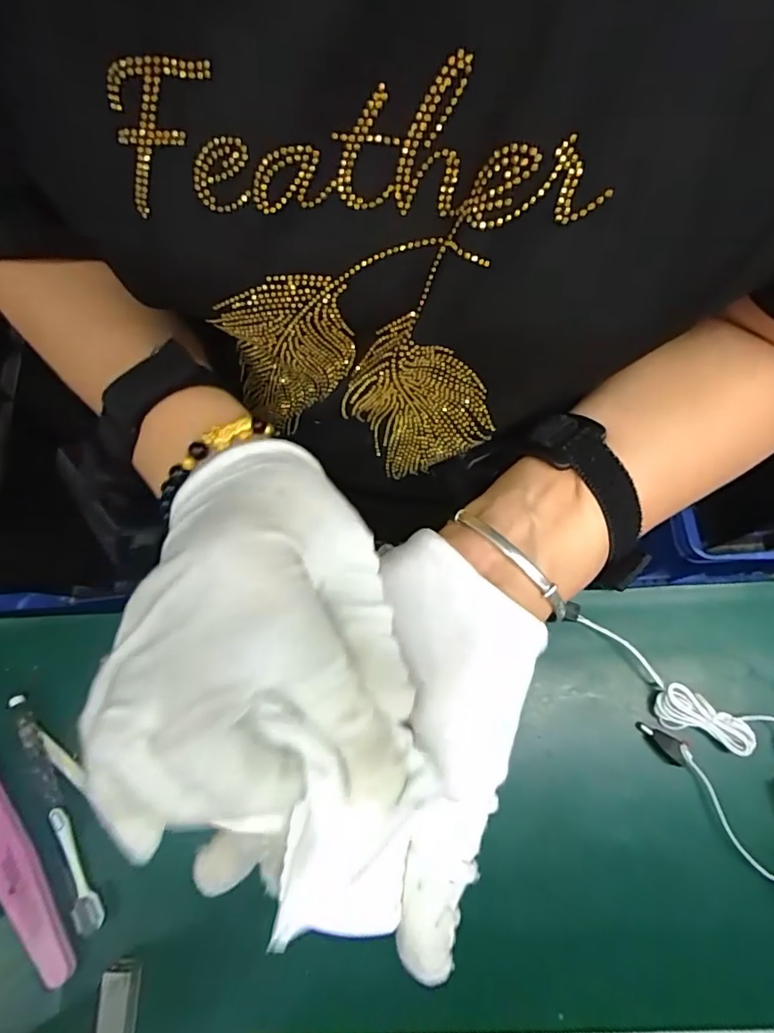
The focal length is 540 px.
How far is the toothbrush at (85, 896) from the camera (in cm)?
41.2
